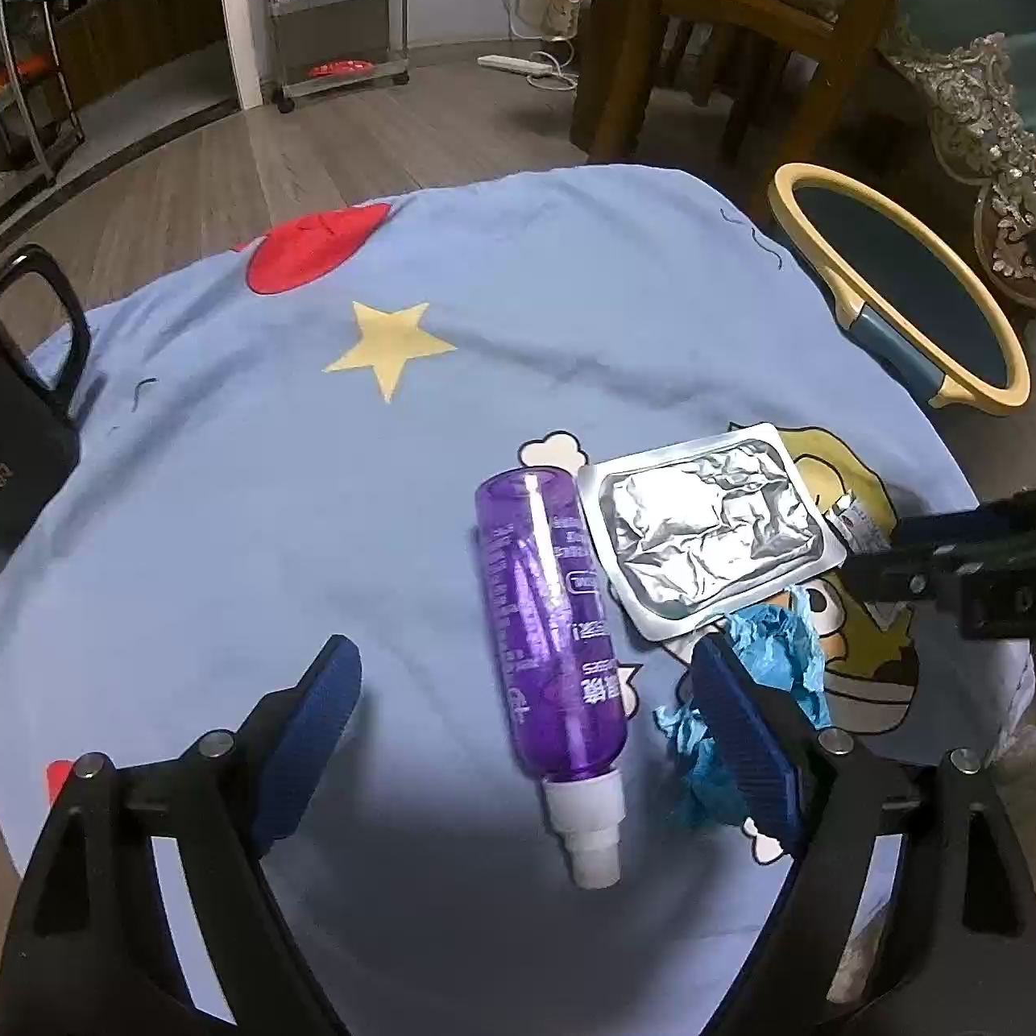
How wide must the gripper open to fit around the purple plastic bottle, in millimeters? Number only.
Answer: 31
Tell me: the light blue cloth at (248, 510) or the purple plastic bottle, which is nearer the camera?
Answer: purple plastic bottle
